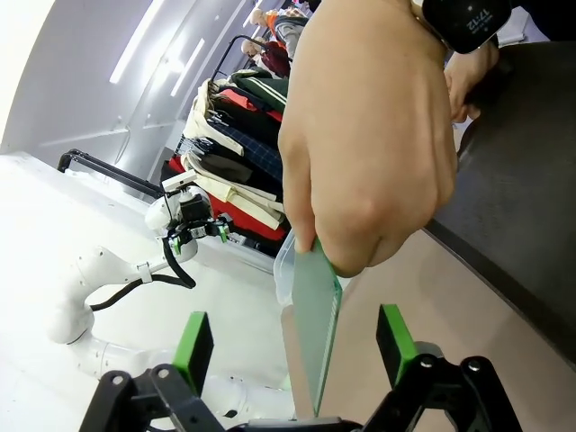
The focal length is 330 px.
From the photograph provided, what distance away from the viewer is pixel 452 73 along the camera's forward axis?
347mm

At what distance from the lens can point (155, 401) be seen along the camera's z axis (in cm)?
8.7

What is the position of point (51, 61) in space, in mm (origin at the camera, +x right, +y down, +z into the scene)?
(-1536, -1051, 1513)

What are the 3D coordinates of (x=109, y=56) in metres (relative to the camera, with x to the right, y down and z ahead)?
(-1.551, -1.449, 2.252)

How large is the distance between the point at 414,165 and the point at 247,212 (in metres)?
1.847

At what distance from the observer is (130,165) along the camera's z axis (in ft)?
14.709

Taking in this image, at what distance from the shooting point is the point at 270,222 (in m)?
1.894

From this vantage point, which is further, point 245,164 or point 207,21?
point 207,21

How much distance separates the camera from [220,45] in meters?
5.384

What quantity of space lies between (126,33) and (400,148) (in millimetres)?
3103

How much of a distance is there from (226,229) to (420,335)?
0.419 meters

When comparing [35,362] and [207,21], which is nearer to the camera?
[35,362]

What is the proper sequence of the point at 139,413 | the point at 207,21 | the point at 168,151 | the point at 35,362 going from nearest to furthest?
the point at 139,413 → the point at 35,362 → the point at 207,21 → the point at 168,151

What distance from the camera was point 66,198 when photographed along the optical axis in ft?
5.021

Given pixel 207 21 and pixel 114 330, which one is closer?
pixel 114 330

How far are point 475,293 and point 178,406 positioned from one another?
1.138 ft

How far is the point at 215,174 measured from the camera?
1.771 meters

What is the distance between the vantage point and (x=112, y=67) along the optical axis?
7.917ft

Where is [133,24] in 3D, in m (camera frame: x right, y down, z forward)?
(-1.390, -1.786, 2.300)

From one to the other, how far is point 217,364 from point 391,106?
80.11 inches

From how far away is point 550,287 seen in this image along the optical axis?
0.196m

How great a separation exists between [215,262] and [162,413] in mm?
1849

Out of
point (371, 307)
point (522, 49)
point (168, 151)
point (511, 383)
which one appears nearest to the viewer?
point (511, 383)
